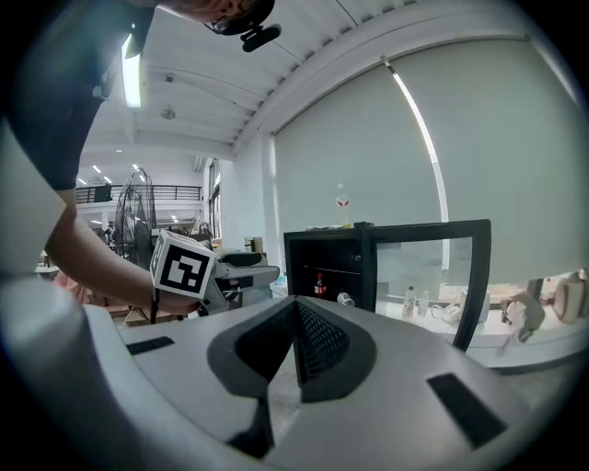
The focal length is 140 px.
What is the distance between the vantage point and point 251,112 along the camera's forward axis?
70.42 inches

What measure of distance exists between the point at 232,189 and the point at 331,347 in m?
3.214

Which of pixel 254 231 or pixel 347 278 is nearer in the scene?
pixel 347 278

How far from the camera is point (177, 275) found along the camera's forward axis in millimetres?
131

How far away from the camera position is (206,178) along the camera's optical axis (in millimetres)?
6228

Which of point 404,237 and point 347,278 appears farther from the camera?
point 347,278

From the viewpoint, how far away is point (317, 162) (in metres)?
1.403

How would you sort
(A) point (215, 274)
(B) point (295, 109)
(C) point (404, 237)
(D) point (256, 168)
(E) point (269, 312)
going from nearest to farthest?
(E) point (269, 312) → (A) point (215, 274) → (C) point (404, 237) → (B) point (295, 109) → (D) point (256, 168)

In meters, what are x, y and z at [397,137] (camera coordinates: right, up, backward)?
(0.763, 0.726, -0.808)

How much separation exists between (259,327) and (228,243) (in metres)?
3.453

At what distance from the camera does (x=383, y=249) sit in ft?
1.116

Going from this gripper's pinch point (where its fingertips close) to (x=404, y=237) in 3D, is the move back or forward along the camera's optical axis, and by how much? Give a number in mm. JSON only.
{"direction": "forward", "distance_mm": 191}

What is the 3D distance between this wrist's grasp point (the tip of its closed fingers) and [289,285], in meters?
0.566

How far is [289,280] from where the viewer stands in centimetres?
63.3

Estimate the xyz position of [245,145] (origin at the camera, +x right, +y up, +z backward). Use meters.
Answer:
(-0.999, 1.634, -2.294)

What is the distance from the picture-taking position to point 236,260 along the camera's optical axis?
271 mm

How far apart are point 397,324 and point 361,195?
1195mm

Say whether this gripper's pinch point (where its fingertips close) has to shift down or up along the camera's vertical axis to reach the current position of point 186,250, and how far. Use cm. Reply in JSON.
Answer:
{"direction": "up", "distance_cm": 3.1}

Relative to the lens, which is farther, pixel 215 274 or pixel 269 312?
pixel 215 274

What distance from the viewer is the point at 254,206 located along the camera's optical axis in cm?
205.5

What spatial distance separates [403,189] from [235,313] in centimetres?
117.0

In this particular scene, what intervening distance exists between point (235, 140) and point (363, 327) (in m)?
3.396

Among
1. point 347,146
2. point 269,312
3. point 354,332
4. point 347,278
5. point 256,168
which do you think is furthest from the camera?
point 256,168

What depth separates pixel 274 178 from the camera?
1983 millimetres

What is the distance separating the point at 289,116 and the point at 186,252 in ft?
7.182

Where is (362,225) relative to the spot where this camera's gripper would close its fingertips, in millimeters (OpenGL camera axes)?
(183, 69, -253)

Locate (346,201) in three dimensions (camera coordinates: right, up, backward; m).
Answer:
(0.243, 0.149, -0.663)
